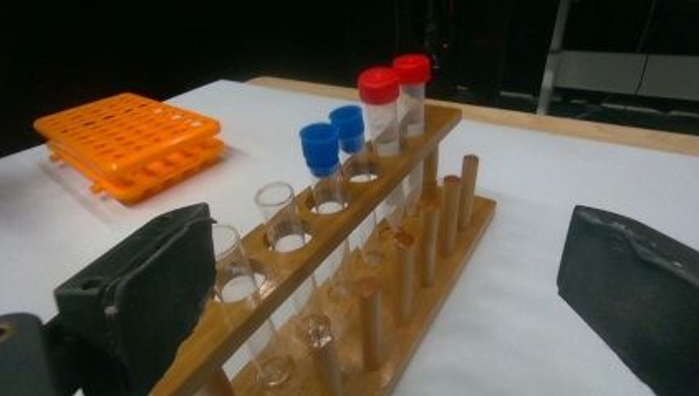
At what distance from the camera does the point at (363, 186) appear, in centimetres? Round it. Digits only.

18

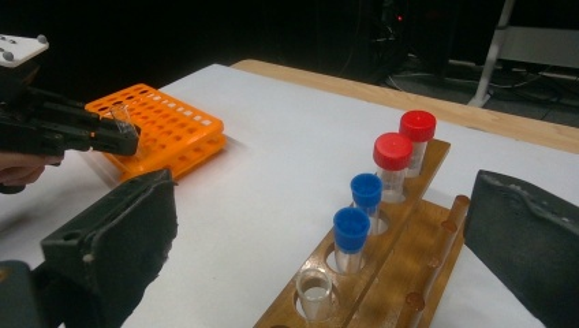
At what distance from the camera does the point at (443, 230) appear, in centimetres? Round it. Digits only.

19

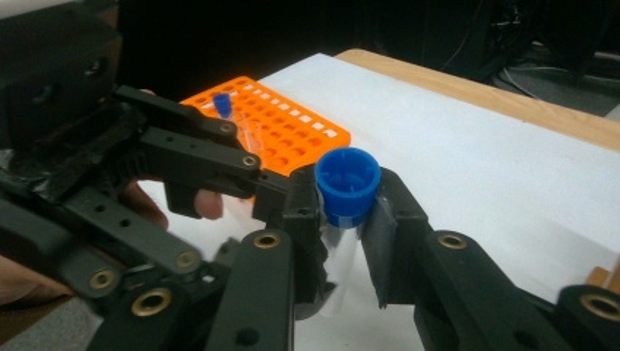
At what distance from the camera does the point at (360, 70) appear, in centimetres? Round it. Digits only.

56

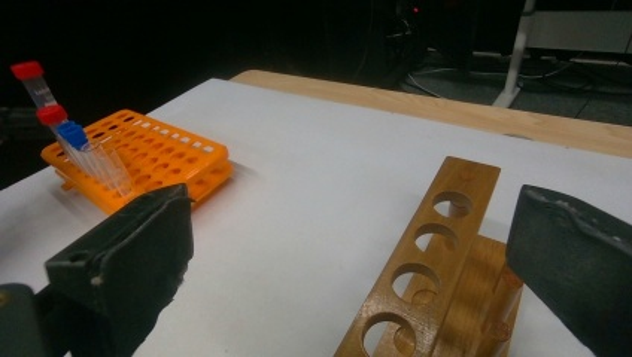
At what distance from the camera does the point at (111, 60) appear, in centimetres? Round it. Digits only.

99

